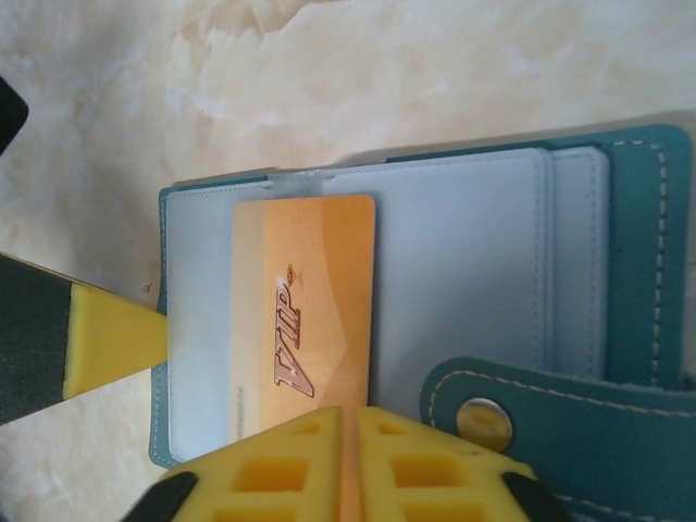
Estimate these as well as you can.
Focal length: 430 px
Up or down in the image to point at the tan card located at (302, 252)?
In the camera picture, the vertical way to aim at the tan card is up.
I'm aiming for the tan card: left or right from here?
Horizontally, the tan card is offset from the gripper to the left.
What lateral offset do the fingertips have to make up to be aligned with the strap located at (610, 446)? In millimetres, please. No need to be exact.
The horizontal offset in the image from the tool tip to the strap located at (610, 446) is 39mm right.
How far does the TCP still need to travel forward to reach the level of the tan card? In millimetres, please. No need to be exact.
The gripper's remaining advance to be level with the tan card is 32mm.
